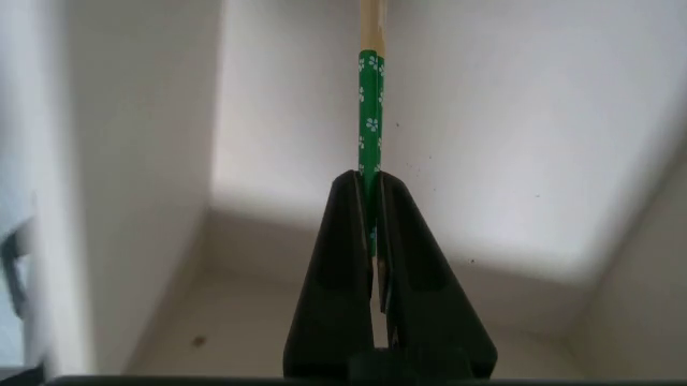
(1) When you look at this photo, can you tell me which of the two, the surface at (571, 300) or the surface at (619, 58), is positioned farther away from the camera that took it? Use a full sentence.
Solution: Of the surface at (571, 300) and the surface at (619, 58), the more remote from the camera is the surface at (571, 300).
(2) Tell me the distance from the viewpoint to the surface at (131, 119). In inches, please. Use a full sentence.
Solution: The surface at (131, 119) has a depth from the camera of 6.4 inches.
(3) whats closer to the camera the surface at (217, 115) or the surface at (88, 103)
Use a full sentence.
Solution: Of the surface at (217, 115) and the surface at (88, 103), nearest the camera position is the surface at (88, 103).
